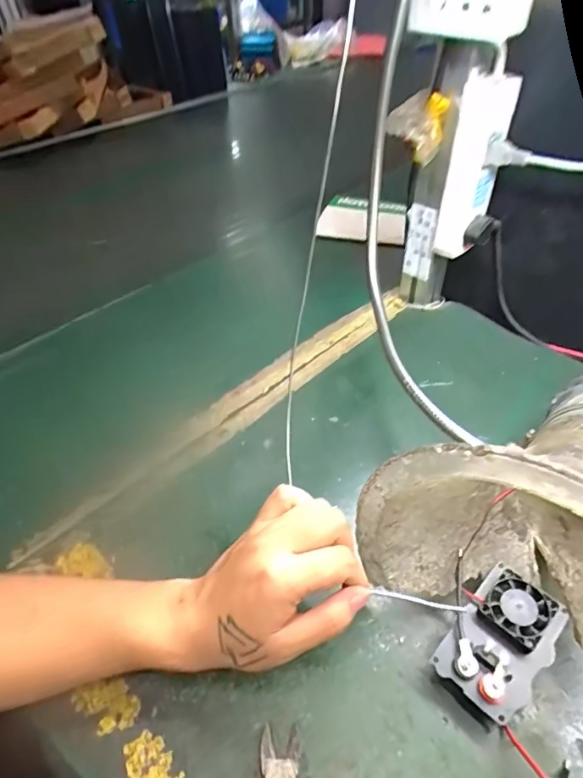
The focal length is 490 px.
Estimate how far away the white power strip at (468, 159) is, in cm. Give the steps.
Opposite edges: (495, 74), (443, 257)
True size ≈ 20.0 cm
Size in the image = √((495 - 443)² + (257 - 74)²) = 190 px
Depth = focal length · true size / size in the image = 490 · 20.0 / 190 = 51.6 cm
